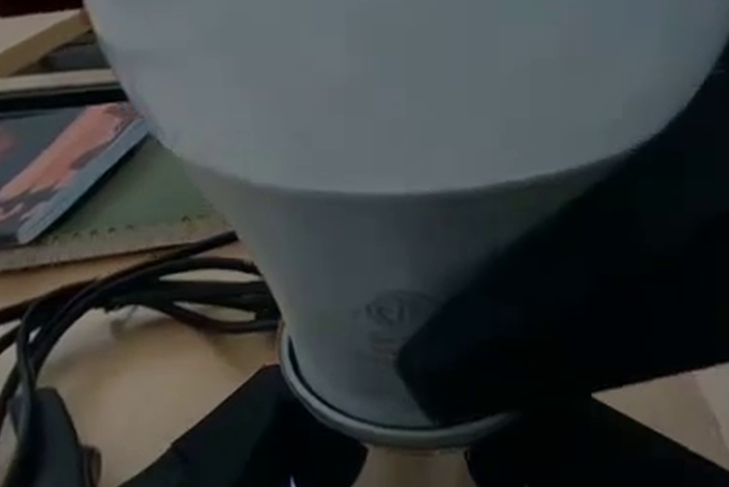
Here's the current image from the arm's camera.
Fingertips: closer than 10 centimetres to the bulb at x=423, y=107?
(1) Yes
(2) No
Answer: (1) Yes
